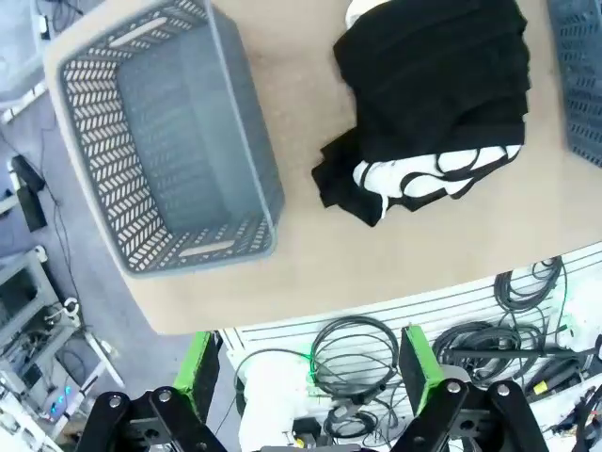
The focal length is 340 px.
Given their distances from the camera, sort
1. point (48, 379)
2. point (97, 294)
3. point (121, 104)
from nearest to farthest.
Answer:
point (121, 104) → point (97, 294) → point (48, 379)

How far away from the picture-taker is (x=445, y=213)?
0.462 m

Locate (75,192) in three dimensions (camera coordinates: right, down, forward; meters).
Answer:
(-1.157, -0.187, 1.503)

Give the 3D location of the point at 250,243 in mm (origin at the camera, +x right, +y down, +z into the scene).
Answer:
(-58, 18, 411)

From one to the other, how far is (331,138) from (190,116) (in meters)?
0.199

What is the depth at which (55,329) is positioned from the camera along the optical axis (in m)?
1.707

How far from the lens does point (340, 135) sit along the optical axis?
43.7cm

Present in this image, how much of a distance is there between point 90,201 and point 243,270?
30.2 centimetres

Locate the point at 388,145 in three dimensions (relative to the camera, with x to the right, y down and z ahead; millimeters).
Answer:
(100, -93, 366)

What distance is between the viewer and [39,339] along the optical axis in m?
1.714

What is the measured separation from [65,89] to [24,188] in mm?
1712

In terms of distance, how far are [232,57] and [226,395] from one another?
2049 mm

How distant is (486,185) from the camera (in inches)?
17.23

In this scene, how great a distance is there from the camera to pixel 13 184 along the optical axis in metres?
1.478

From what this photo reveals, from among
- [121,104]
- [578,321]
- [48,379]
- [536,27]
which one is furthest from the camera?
[48,379]

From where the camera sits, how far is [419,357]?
0.112 meters

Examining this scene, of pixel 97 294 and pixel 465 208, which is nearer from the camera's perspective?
pixel 465 208

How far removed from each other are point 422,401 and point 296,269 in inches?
16.97

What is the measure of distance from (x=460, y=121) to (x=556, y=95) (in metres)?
0.202

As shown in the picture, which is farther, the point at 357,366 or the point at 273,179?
the point at 357,366

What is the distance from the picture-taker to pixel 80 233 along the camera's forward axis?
159.9cm

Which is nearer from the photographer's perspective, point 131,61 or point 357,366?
point 131,61

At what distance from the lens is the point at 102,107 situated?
0.401 meters
